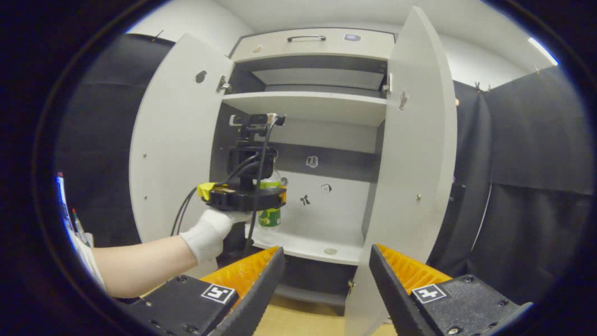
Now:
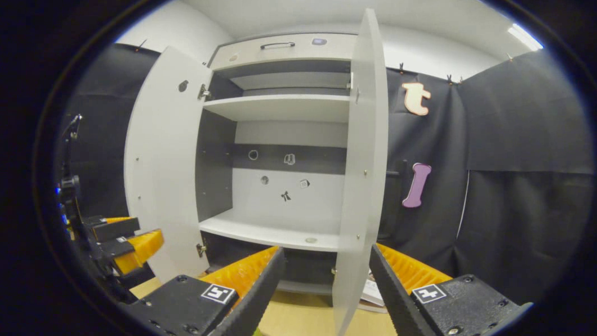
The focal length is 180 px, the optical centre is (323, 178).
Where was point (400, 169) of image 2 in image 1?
hidden
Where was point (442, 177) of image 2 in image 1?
[466, 189]
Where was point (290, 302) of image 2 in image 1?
[300, 310]
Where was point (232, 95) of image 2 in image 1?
[254, 89]
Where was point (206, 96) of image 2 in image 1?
[226, 89]
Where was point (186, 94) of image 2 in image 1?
[204, 86]
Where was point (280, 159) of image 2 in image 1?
[302, 161]
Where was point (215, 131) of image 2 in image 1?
[233, 127]
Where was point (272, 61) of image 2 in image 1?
[300, 54]
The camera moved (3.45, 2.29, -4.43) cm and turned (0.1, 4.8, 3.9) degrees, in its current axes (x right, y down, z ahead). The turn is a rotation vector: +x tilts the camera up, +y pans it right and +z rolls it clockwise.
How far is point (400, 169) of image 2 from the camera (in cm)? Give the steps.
Match in image 1: hidden, so can't triangulate
Depth ≈ 98.4 cm
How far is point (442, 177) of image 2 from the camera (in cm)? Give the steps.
Match in image 1: (466, 189)
Lens distortion: too large to triangulate
Depth ≈ 93.8 cm
